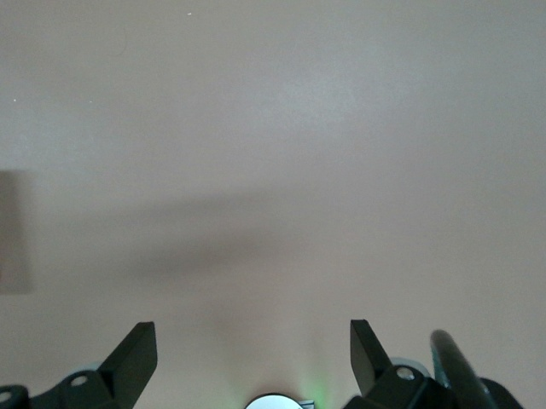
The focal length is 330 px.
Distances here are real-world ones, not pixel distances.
Measure how far the spot at column 86, row 360 and the spot at column 420, row 294 are from each other. Answer: 28.6 in
Could you figure out which of the spot at column 495, row 167 and the spot at column 473, row 392 is farther away? Answer: The spot at column 495, row 167
How far apart, point to point, are the spot at column 335, row 254 and the spot at column 220, row 260? Answer: 9.1 in
